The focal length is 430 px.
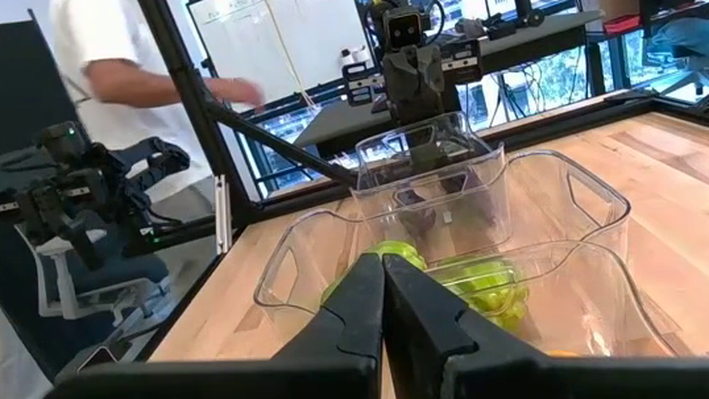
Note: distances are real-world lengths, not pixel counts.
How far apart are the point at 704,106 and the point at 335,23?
273.7 cm

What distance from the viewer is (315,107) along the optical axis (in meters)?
3.15

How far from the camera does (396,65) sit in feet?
1.75

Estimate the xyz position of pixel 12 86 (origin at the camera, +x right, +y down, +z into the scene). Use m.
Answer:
(-1.624, -0.538, 1.985)

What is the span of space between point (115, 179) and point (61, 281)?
1113mm

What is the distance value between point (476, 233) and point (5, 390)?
7.453ft

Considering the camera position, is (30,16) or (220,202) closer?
(220,202)

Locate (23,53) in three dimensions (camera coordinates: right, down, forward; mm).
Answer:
(-1636, -722, 2064)

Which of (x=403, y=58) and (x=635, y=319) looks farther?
(x=403, y=58)

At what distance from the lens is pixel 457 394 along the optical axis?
0.05 m

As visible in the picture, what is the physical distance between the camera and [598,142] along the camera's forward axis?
64.7 centimetres

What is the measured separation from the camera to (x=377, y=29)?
0.61 metres

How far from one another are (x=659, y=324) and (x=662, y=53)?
10.077 feet

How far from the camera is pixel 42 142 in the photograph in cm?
75.2

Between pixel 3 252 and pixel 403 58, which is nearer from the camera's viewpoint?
pixel 403 58

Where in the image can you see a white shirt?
(115, 40)

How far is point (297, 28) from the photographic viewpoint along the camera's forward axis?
3039 millimetres

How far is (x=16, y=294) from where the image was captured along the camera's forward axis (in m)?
1.85
